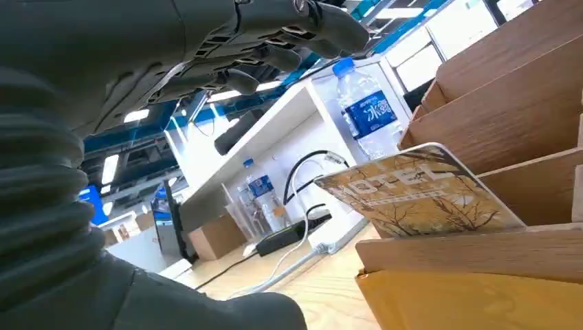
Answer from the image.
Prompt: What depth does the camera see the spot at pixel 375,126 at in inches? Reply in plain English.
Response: Somewhere near 15.3 in.

